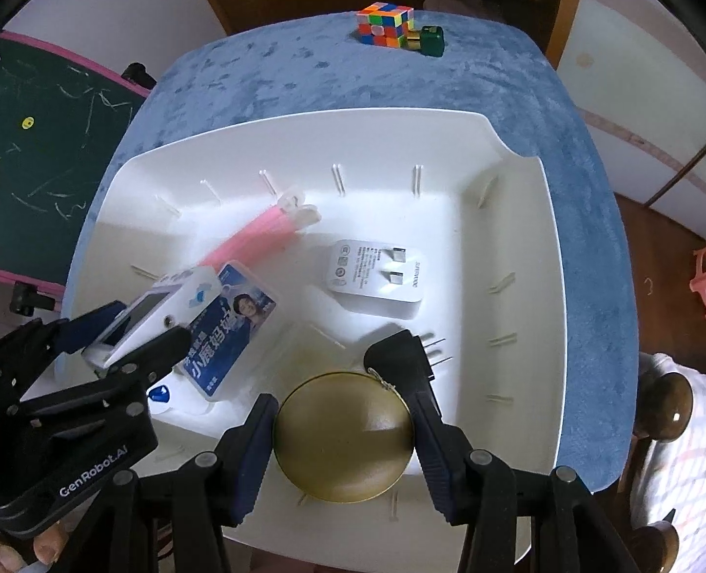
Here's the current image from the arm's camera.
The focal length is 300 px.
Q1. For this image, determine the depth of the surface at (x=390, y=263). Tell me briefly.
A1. The depth is 17.6 centimetres.

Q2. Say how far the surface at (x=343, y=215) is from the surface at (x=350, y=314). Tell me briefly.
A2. Close to 7.4 centimetres.

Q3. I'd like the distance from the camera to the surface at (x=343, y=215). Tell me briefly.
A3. Estimated at 21.6 centimetres.

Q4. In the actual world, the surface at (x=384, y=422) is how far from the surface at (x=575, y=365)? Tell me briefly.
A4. My estimate is 16.3 centimetres.

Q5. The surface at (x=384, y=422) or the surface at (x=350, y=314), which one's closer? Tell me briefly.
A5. The surface at (x=384, y=422) sits closer.

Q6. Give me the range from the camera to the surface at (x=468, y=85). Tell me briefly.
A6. Approximately 24.1 centimetres.

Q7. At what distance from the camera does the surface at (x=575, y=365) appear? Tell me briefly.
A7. Depth: 16.5 centimetres.

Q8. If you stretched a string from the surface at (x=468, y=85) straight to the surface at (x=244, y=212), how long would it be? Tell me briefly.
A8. Somewhere around 25.6 centimetres.

